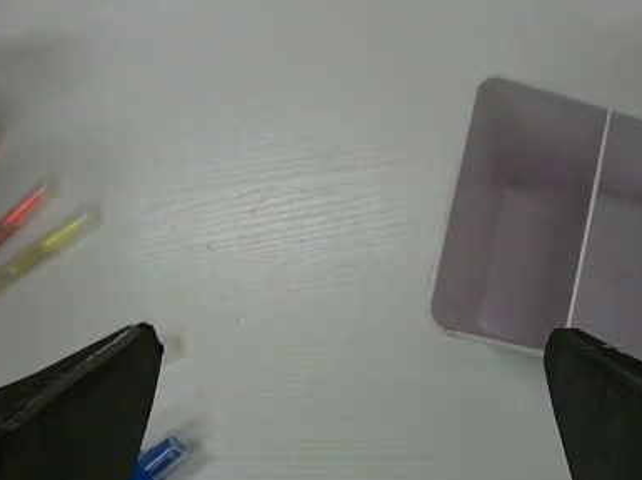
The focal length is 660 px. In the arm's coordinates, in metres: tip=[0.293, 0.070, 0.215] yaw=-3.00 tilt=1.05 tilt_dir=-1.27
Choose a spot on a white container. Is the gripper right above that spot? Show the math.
White container: at (599, 259)
Where the gripper would land: (462, 354)
Gap right in the picture ≈ 0.072 m
Gap up in the picture ≈ 0.047 m
Picture right, in the arm's axes = (cos(yaw), sin(yaw)) = (cos(-3.00), sin(-3.00)) = (-0.990, -0.141)
Picture up, in the arm's axes = (-sin(yaw), cos(yaw)) = (0.141, -0.990)
Move = gap right * picture right + gap up * picture up = 0.072 * (-0.990, -0.141) + 0.047 * (0.141, -0.990) = (-0.065, -0.057) m
New position = tip + move = (0.293, 0.070) + (-0.065, -0.057) = (0.228, 0.013) m
Distance to move = sqrt((-0.065)^2 + (-0.057)^2) = 0.086 m
Lined up (within 0.02 m)? 0.086 >= 0.02, so no
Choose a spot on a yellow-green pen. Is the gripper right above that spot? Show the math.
Yellow-green pen: at (55, 242)
Where the gripper would land: (462, 354)
Gap right in the picture ≈ -0.265 m
Gap up in the picture ≈ 0.076 m
Picture right, in the arm's axes = (cos(yaw), sin(yaw)) = (cos(-3.00), sin(-3.00)) = (-0.990, -0.141)
Picture up, in the arm's axes = (-sin(yaw), cos(yaw)) = (0.141, -0.990)
Move = gap right * picture right + gap up * picture up = -0.265 * (-0.990, -0.141) + 0.076 * (0.141, -0.990) = (0.273, -0.038) m
New position = tip + move = (0.293, 0.070) + (0.273, -0.038) = (0.566, 0.032) m
Distance to move = sqrt(0.273^2 + (-0.038)^2) = 0.276 m
Lined up (within 0.02 m)? 0.276 >= 0.02, so no
